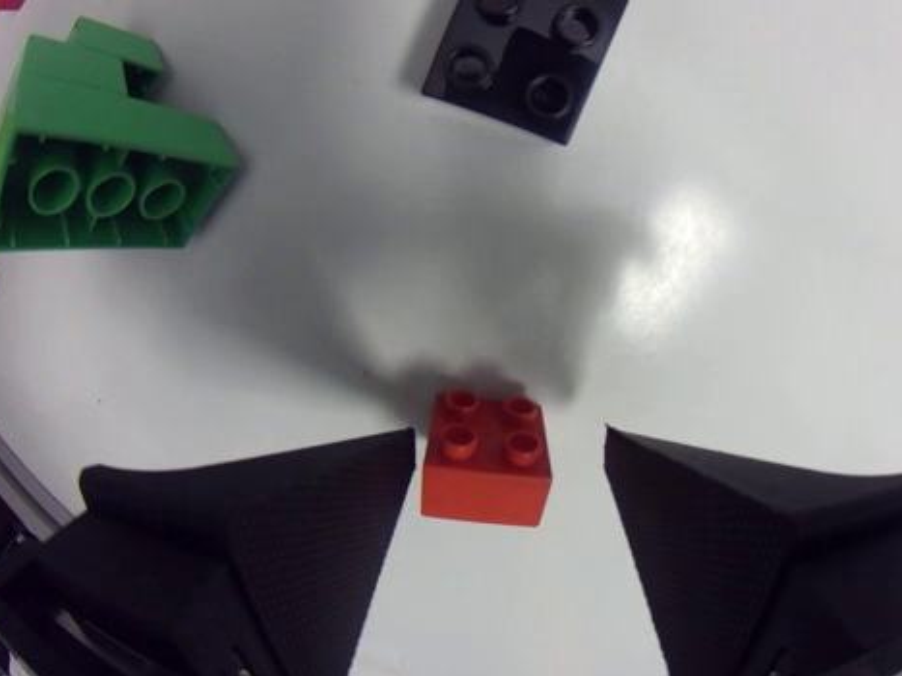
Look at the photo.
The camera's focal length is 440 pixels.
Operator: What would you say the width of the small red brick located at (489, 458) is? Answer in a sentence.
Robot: I'd estimate 3.0cm.
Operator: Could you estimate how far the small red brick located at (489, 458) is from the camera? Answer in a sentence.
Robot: It's 10.3cm away.
